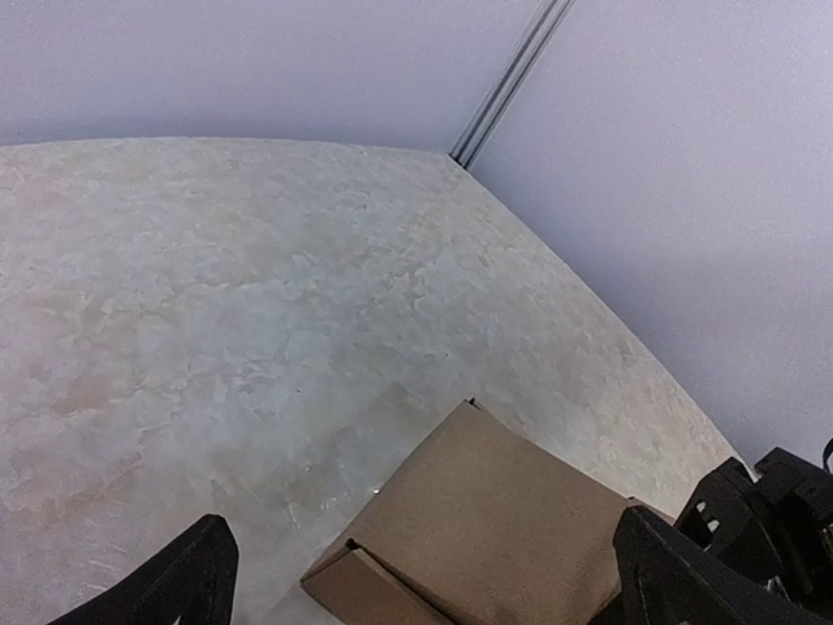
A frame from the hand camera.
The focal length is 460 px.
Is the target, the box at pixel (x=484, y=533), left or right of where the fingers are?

right

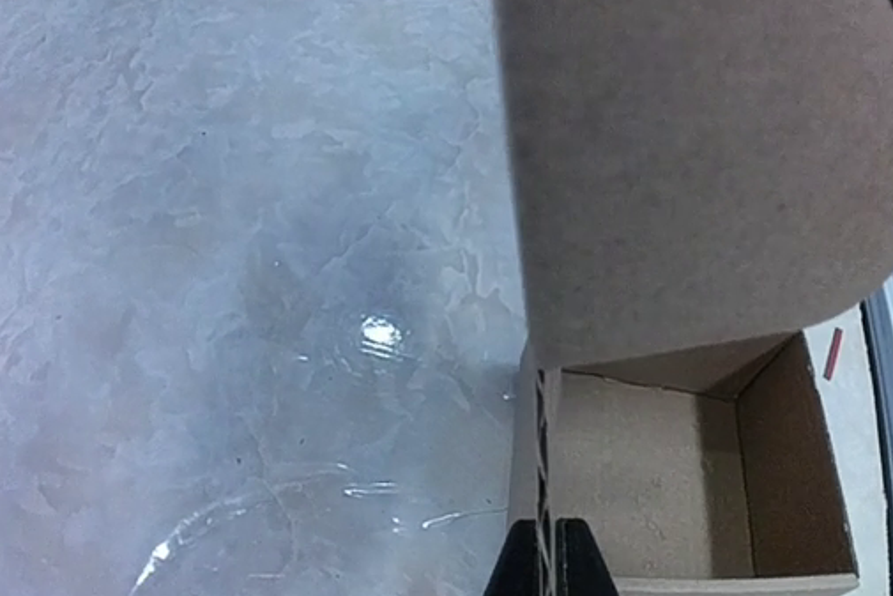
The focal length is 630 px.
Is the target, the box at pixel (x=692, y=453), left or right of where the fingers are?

right

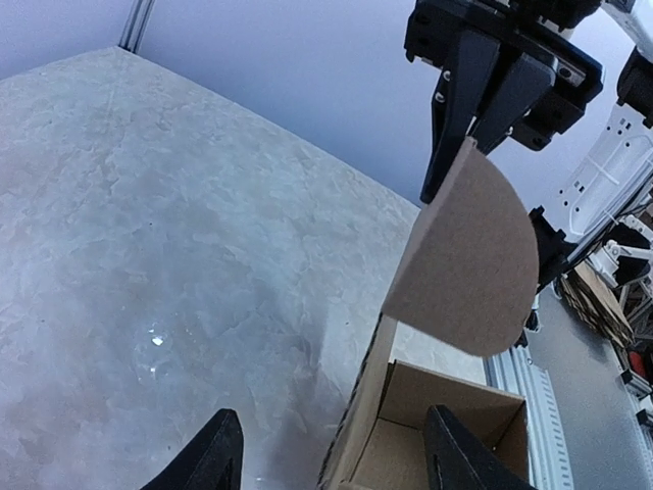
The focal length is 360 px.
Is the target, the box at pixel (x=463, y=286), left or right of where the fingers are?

right

